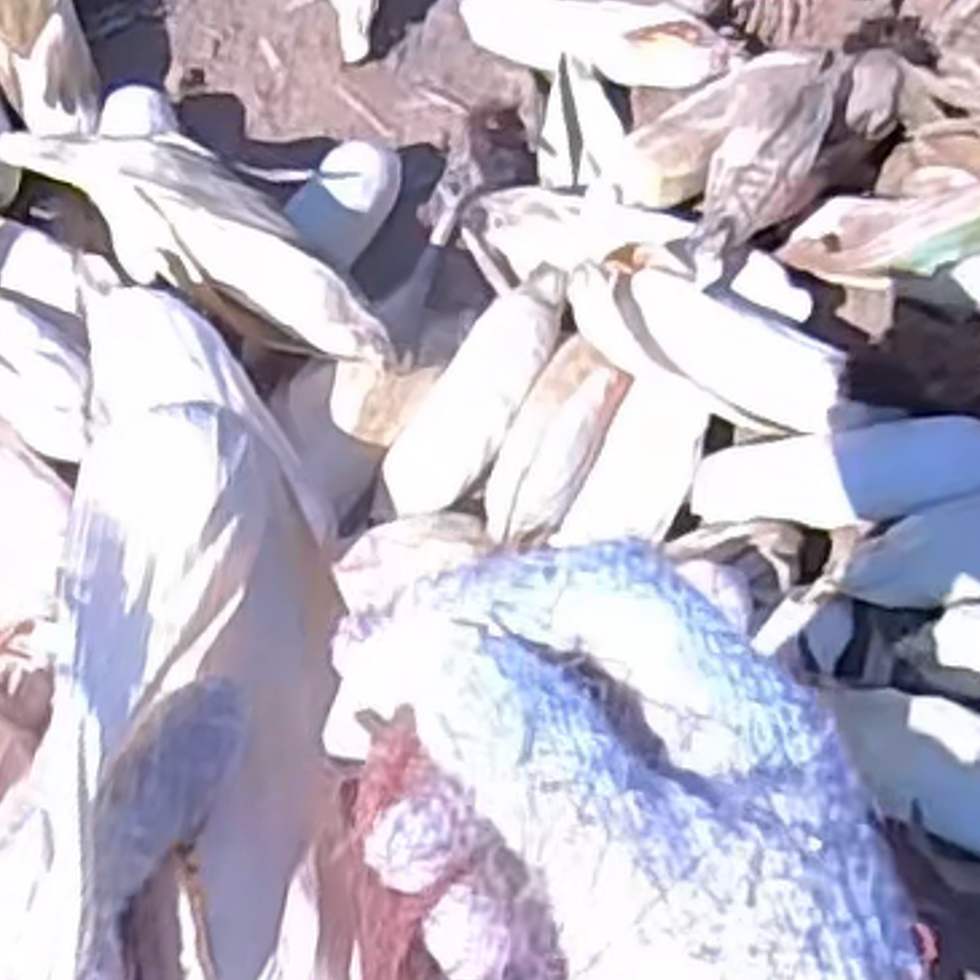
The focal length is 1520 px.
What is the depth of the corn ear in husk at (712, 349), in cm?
90.0
